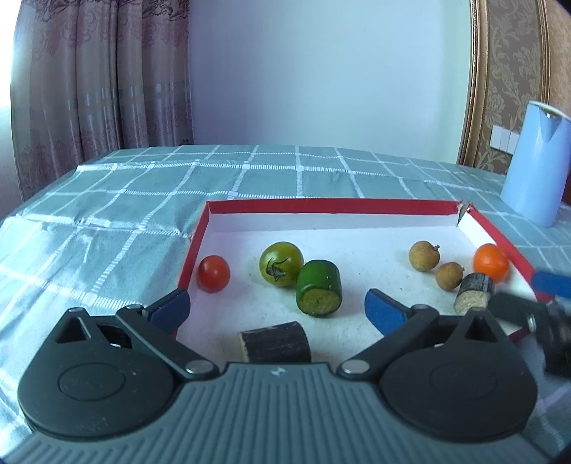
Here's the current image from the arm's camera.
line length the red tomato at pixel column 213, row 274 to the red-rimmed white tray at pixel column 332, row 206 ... 14.7 centimetres
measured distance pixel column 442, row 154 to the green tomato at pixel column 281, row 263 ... 108.0 centimetres
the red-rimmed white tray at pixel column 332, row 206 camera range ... 27.9 centimetres
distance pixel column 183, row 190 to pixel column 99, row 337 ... 32.8 centimetres
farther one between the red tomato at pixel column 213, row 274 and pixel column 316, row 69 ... pixel column 316, row 69
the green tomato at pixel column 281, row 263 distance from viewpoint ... 19.4 centimetres
